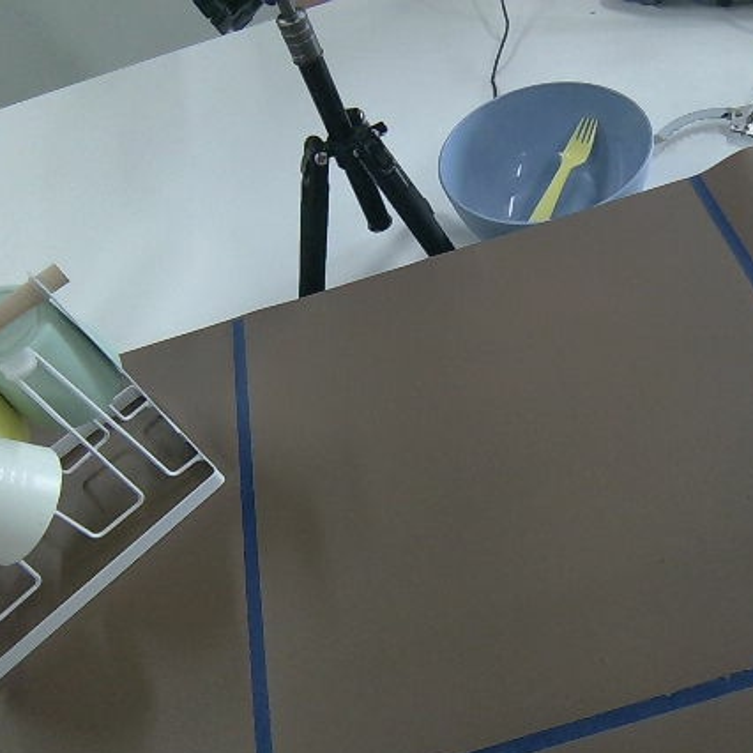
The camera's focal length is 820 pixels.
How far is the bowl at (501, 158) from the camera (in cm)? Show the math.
Actual span ~ 19.4 cm
Edge pixels: (443, 183), (647, 119)
Span in pixels = sqrt((647 - 443)**2 + (183 - 119)**2) = 214 px
Distance from the camera = focal length * actual span / span in pixels = 820 * 19.4 / 214 = 74.3 cm
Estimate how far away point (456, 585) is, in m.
0.52
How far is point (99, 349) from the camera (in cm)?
53.8
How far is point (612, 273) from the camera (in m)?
0.64
